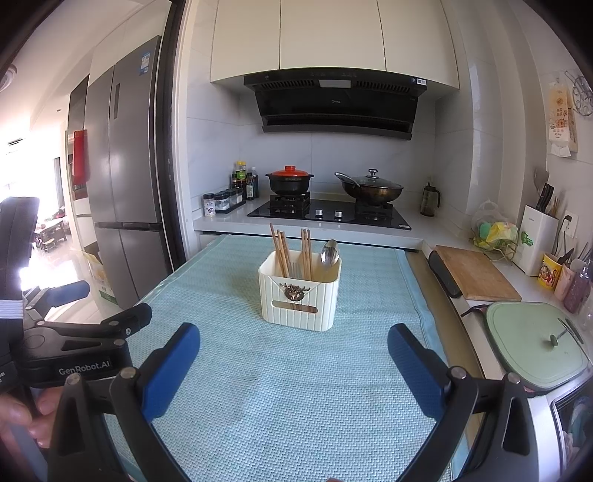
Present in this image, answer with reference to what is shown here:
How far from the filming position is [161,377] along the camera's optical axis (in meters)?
0.065

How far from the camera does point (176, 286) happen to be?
610mm

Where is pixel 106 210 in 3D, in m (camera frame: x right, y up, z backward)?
(-1.206, 0.298, -1.085)

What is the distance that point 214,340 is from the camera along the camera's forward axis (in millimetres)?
435

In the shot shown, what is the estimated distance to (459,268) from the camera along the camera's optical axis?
1.761 ft

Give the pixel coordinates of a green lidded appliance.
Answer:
[537, 340]

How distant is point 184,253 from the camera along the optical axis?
1.014 meters

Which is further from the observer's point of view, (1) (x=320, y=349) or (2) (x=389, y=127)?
(2) (x=389, y=127)

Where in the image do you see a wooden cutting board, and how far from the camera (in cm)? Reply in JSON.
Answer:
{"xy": [474, 273], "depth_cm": 50.7}

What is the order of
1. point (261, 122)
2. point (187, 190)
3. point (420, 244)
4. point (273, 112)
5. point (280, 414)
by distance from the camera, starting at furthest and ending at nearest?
point (261, 122) > point (273, 112) > point (187, 190) > point (420, 244) > point (280, 414)

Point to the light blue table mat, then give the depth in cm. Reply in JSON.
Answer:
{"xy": [289, 389], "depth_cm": 33.7}

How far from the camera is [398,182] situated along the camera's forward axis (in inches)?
48.71

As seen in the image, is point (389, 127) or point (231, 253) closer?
point (231, 253)

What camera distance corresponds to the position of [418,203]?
1244mm

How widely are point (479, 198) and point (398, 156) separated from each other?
1.938 feet

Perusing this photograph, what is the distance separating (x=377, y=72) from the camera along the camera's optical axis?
718 mm

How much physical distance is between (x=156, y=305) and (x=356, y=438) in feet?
1.813

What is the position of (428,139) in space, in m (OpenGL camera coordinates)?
(0.824, 0.713, -1.071)

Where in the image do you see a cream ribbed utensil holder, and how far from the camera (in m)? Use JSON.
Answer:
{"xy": [300, 297], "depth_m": 0.436}

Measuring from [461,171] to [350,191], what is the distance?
0.569 meters

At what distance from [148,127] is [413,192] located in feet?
4.965
